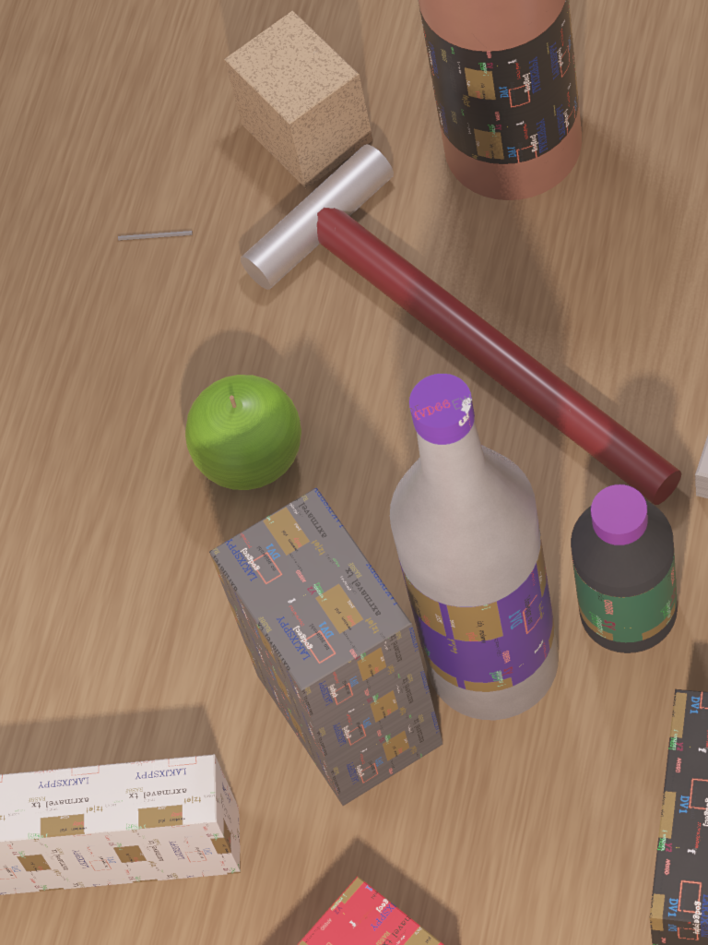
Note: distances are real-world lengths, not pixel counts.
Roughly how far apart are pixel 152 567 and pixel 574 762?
0.927ft

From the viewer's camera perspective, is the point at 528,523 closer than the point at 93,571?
Yes

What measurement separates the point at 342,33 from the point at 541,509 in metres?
0.38

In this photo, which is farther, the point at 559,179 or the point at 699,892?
the point at 559,179

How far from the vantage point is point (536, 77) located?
162.9 centimetres

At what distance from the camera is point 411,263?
5.641 feet

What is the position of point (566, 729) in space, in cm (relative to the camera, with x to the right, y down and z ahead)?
(12.0, 14.5, 155.8)

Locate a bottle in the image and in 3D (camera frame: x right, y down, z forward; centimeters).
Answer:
(473, 562), at (6.1, 4.6, 139.8)

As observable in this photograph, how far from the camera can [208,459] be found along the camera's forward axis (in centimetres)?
161.7

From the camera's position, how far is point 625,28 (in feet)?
5.85

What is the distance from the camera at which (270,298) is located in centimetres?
172.1

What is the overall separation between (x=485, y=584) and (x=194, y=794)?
203 mm

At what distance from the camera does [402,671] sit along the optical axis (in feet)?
4.79

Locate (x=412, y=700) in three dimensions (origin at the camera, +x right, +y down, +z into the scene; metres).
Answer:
(0.032, 0.124, 1.495)

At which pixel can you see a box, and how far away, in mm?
(299, 99), 1701 mm

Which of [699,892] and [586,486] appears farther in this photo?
[586,486]

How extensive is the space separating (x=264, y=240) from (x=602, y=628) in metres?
0.34

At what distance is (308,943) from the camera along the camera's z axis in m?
1.44

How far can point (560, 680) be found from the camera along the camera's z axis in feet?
5.16
